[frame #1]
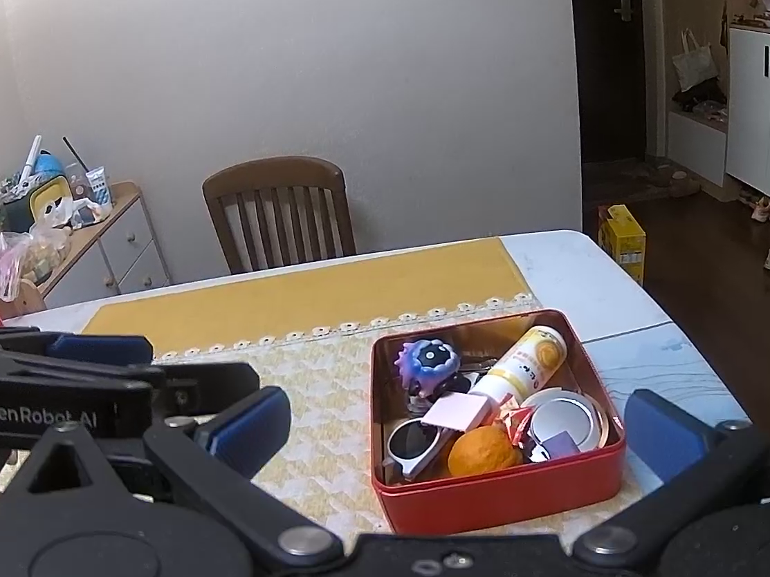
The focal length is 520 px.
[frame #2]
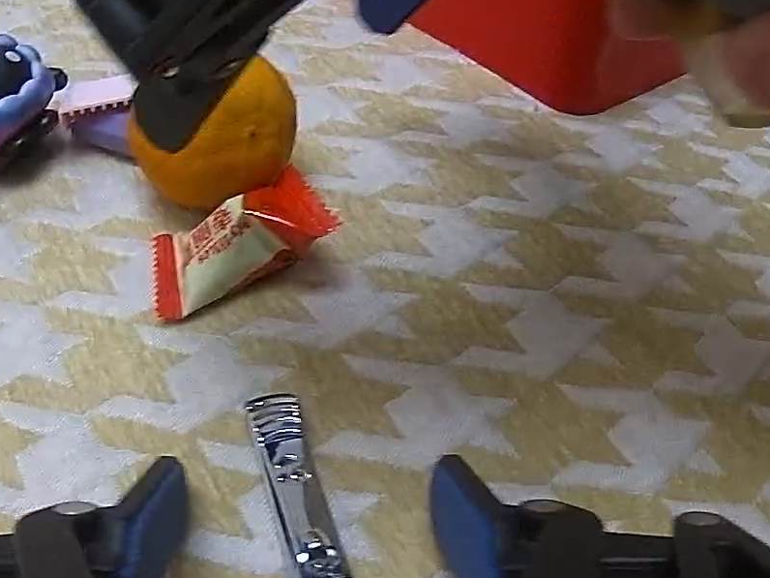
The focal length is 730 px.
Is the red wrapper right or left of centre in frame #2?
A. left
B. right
A
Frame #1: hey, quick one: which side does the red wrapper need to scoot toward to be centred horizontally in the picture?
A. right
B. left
B
